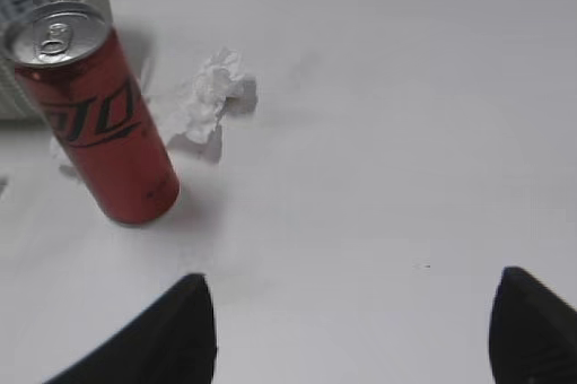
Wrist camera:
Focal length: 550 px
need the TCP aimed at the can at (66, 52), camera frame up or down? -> up
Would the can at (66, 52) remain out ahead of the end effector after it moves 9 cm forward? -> yes
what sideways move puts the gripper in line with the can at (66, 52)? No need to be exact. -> left: 14 cm
